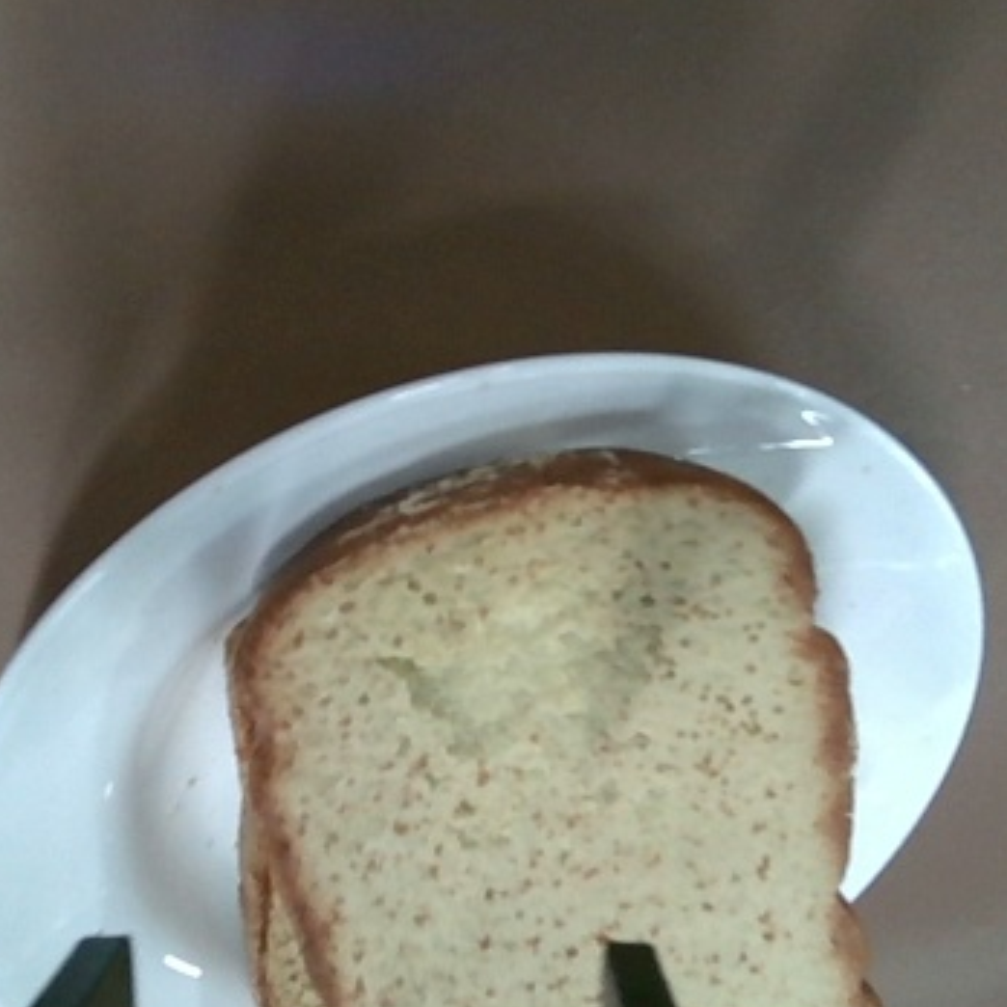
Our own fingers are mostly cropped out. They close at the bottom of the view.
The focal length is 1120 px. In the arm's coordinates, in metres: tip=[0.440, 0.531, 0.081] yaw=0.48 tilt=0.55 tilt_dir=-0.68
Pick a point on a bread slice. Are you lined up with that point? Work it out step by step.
Bread slice: pixel (542, 713)
Where the gripper would land: (327, 788)
Offset right in the image: about 0.040 m
Offset up in the image: about 0.009 m
Image right, in the arm's axes = (cos(yaw), sin(yaw)) = (cos(0.48), sin(0.48)) = (0.887, 0.462)
Image up, in the arm's axes = (-sin(yaw), cos(yaw)) = (-0.462, 0.887)
Move = offset right * image right + offset up * image up = 0.040 * (0.887, 0.462) + 0.009 * (-0.462, 0.887) = (0.031, 0.026) m
Target = tip + move = (0.440, 0.531) + (0.031, 0.026) = (0.471, 0.557) m
Distance to move = sqrt(0.031^2 + 0.026^2) = 0.040 m
Lined up (within 0.02 m)? 0.040 >= 0.02, so no
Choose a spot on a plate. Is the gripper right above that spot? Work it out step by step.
Plate: pixel (91, 805)
Where the gripper would land: (327, 788)
Offset right in the image: about -0.043 m
Offset up in the image: about -0.016 m
Image right, in the arm's axes = (cos(yaw), sin(yaw)) = (cos(0.48), sin(0.48)) = (0.887, 0.462)
Image up, in the arm's axes = (-sin(yaw), cos(yaw)) = (-0.462, 0.887)
Move = offset right * image right + offset up * image up = -0.043 * (0.887, 0.462) + (-0.016) * (-0.462, 0.887) = (-0.031, -0.034) m
Target = tip + move = (0.440, 0.531) + (-0.031, -0.034) = (0.409, 0.497) m
Distance to move = sqrt((-0.031)^2 + (-0.034)^2) = 0.046 m
Lined up (within 0.02 m)? 0.046 >= 0.02, so no
